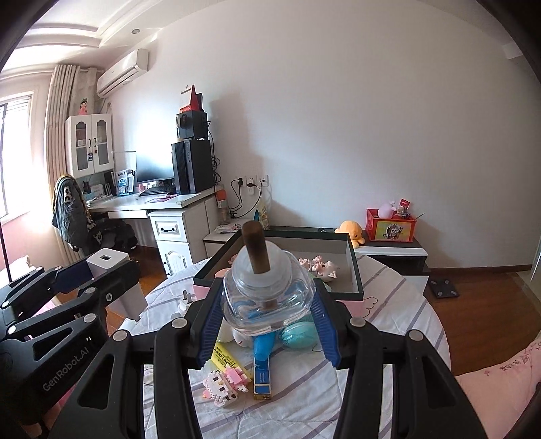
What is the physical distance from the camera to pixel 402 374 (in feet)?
0.157

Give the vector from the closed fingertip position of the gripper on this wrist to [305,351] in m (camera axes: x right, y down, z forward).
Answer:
(0.053, 0.129, 0.120)

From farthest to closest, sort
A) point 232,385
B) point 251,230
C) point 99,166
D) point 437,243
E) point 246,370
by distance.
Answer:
1. point 99,166
2. point 437,243
3. point 246,370
4. point 232,385
5. point 251,230

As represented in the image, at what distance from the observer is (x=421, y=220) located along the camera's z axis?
1.279 m

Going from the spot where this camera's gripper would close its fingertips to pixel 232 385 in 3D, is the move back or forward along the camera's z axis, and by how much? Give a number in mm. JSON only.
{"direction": "forward", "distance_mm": 55}

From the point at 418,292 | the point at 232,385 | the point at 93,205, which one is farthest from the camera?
the point at 93,205

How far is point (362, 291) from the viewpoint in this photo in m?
0.278

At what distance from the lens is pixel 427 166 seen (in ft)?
3.717

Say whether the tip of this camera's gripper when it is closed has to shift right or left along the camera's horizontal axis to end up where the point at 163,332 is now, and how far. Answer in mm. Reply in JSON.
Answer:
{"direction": "left", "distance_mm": 41}

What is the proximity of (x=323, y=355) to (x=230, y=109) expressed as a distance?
1619 mm

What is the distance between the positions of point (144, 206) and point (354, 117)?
155.1cm

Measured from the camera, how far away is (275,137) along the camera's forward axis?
1.377 meters

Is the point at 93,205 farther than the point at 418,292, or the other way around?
the point at 93,205

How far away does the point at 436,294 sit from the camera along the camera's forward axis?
1.135m

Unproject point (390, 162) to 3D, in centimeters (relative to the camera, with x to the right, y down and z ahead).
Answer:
(86.7, -48.2, 122.1)

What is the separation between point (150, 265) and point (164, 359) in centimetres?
220.1

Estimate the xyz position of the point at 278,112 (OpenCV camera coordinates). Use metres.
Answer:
(0.085, -0.842, 1.307)

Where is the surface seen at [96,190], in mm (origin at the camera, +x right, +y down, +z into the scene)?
(-1960, -471, 1764)

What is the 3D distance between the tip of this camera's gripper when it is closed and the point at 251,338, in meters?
0.164

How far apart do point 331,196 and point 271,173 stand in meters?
0.462

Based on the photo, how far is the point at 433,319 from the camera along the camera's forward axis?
243 mm

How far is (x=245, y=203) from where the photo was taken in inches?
62.60

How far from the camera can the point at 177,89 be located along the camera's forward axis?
1.406m

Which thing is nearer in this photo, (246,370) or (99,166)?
(246,370)

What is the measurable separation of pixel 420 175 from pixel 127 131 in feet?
9.014

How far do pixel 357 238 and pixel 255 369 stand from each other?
1.136m

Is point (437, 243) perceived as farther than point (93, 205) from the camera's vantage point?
No
